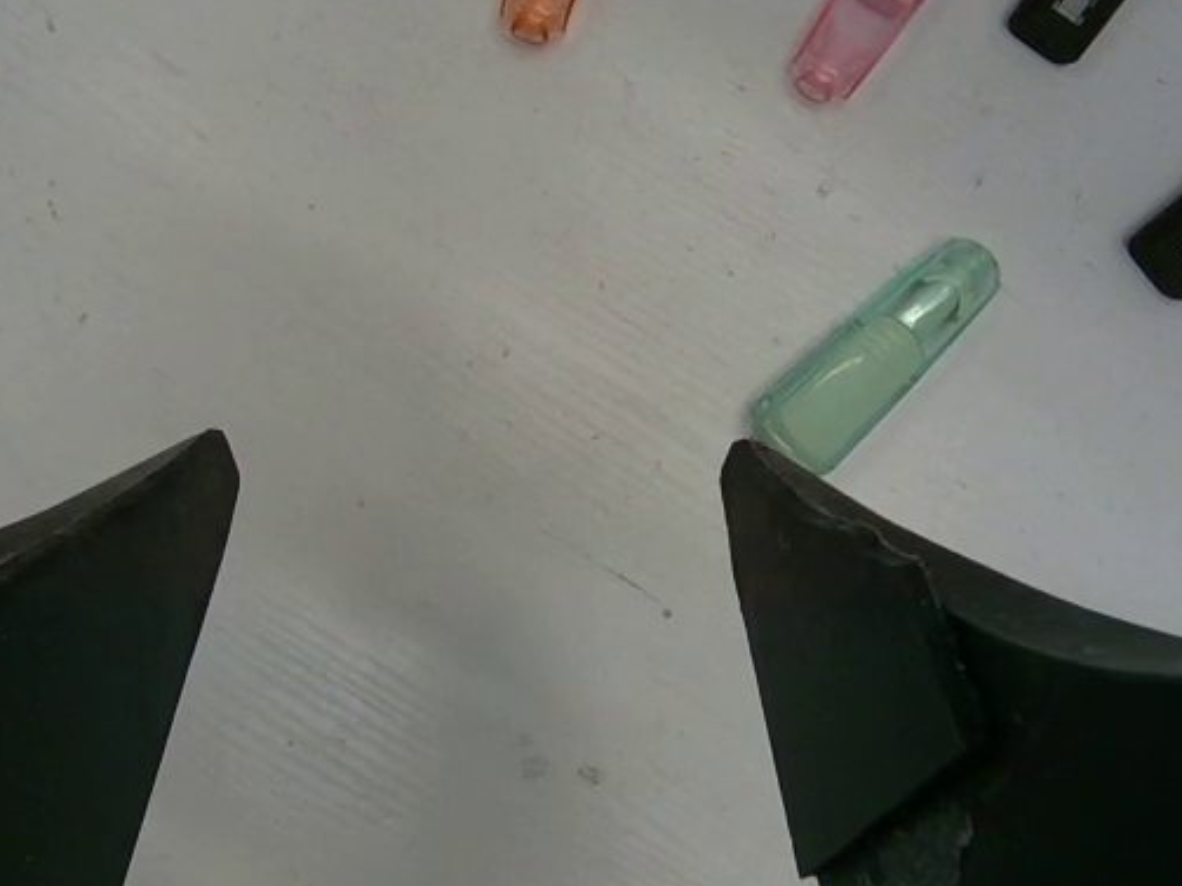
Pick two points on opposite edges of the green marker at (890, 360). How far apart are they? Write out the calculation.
Real size ≈ 2.5 cm
Edges: (848, 320), (914, 383)
Size in the image = √((914 - 848)² + (383 - 320)²) = 91 px
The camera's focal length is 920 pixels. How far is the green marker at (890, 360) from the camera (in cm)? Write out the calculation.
Depth = focal length × real size / size in the image = 920 × 2.5 / 91 = 25.3 cm
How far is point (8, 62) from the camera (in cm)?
27.1
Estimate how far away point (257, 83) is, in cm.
27.2
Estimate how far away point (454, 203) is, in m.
0.269
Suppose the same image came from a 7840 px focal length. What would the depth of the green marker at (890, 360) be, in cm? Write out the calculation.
Depth = focal length × real size / size in the image = 7840 × 2.5 / 91 = 215.4 cm
